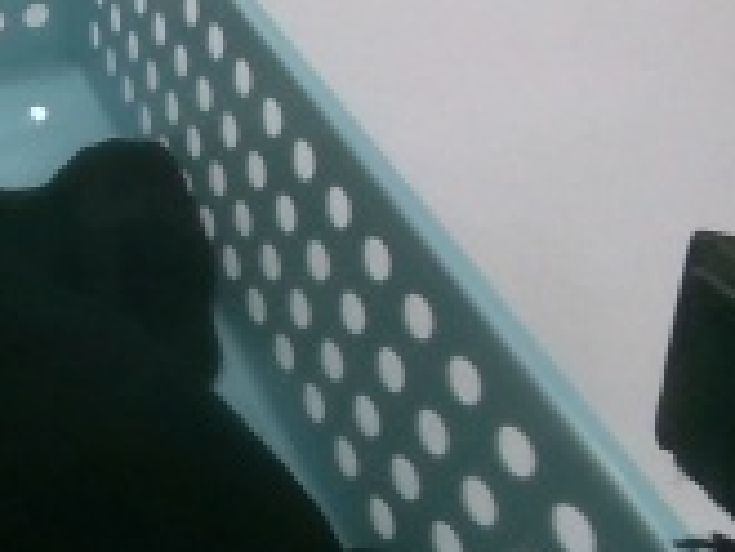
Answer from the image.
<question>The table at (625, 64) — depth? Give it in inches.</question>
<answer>15.9 inches</answer>
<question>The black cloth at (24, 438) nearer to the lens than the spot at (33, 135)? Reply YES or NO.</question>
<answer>YES</answer>
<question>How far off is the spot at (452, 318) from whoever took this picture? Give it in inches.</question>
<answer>7.0 inches</answer>
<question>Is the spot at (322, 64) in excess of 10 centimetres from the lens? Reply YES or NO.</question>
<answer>YES</answer>
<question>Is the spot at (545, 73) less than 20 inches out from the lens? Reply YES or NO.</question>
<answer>YES</answer>
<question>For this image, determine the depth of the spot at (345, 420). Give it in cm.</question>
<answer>21.3 centimetres</answer>
